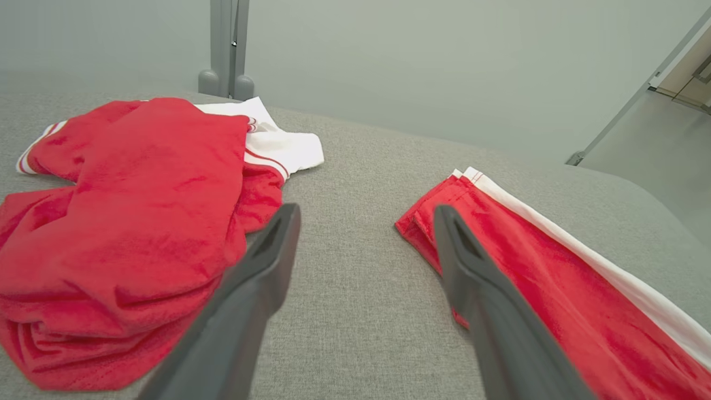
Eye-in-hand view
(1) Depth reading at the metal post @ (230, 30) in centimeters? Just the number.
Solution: 59.2
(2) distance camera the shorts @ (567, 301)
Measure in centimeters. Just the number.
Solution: 26.3
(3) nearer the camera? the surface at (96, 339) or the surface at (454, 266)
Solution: surface at (454, 266)
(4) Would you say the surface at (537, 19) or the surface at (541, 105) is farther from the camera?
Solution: surface at (541, 105)
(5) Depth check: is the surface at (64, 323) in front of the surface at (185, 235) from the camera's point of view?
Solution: yes
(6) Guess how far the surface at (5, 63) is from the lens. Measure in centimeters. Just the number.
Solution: 57.9
